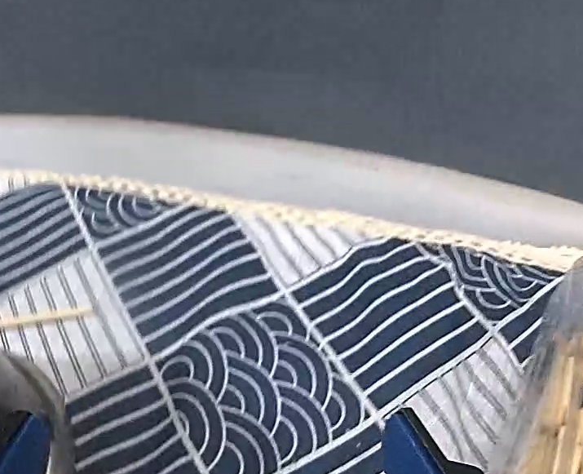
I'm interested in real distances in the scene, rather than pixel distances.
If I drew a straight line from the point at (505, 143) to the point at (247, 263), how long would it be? 150 mm
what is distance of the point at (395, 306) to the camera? 229 mm
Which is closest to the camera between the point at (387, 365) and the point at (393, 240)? the point at (387, 365)
